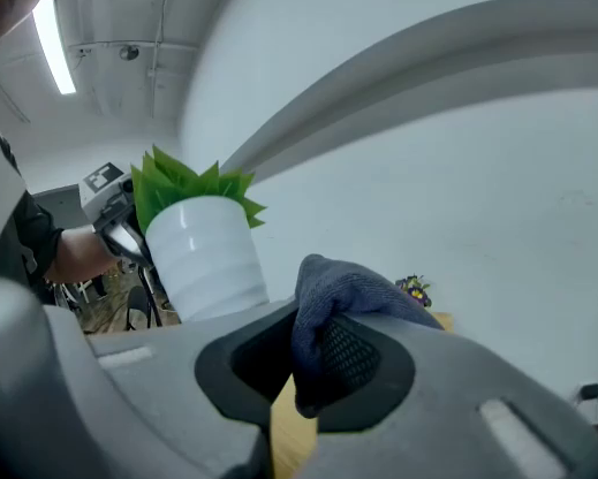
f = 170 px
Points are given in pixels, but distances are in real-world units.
est. distance the spot at x=227, y=347 to the spot at x=167, y=116: 375.3 cm
est. distance the spot at x=375, y=213 to the spot at x=318, y=143: 35.2 cm
est. distance the spot at x=304, y=203 to the spot at x=231, y=156: 50.5 cm
